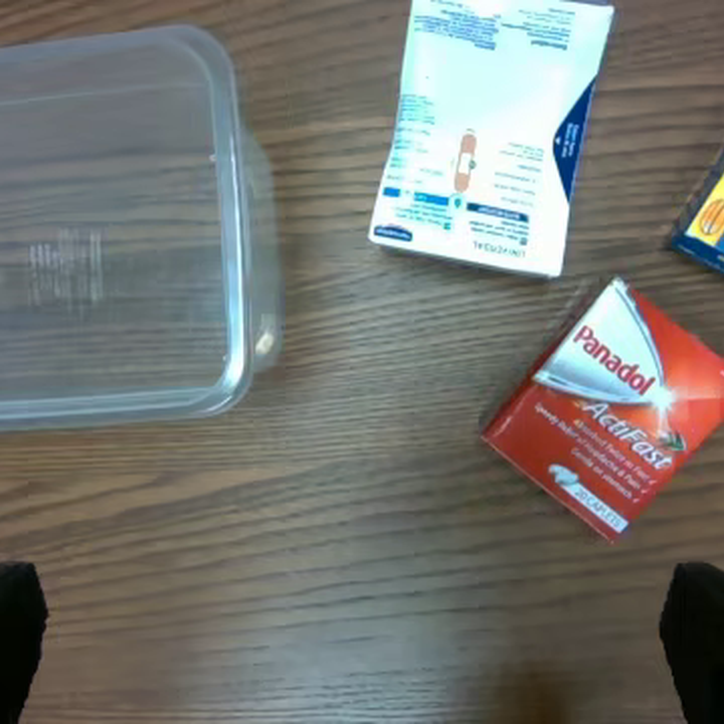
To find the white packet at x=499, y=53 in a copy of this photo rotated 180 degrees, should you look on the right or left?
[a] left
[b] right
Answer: [a] left
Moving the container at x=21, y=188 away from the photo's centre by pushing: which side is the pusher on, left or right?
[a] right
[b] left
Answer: [a] right
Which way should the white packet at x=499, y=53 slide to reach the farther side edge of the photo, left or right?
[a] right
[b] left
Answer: [b] left
